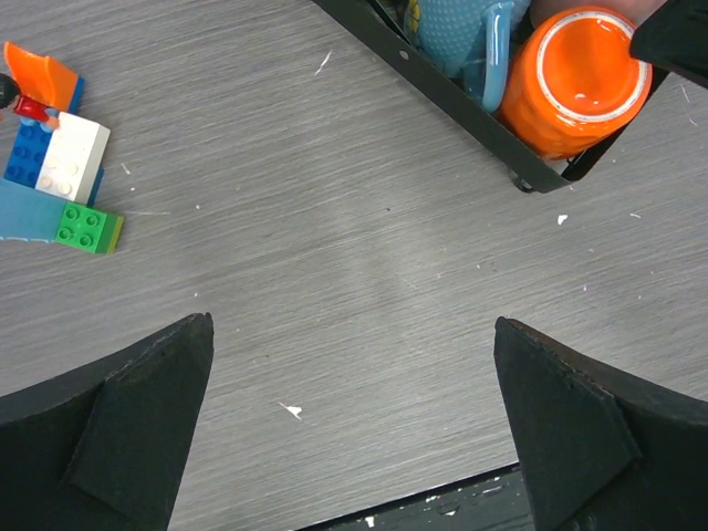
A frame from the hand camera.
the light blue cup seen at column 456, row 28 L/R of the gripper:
right
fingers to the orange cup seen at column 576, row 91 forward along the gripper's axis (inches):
7.6
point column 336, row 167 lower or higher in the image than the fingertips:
higher
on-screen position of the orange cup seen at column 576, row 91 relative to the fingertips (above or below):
above
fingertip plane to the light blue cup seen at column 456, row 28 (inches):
9.5
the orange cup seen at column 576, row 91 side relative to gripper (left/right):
right
